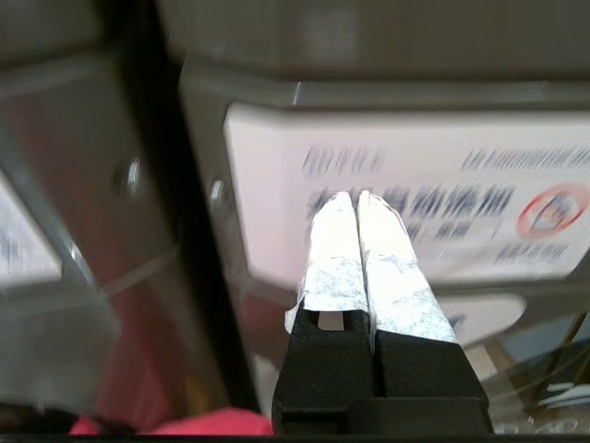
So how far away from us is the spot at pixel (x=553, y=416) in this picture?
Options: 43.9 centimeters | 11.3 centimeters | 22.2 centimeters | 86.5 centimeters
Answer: 43.9 centimeters
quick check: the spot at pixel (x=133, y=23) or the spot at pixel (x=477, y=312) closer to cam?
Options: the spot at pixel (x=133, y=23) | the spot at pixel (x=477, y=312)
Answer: the spot at pixel (x=133, y=23)
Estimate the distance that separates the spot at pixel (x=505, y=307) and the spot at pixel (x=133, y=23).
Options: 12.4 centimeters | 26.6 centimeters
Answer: 26.6 centimeters
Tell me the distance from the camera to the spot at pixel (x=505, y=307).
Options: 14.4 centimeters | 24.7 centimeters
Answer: 24.7 centimeters
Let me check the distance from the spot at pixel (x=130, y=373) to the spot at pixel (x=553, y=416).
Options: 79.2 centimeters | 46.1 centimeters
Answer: 46.1 centimeters
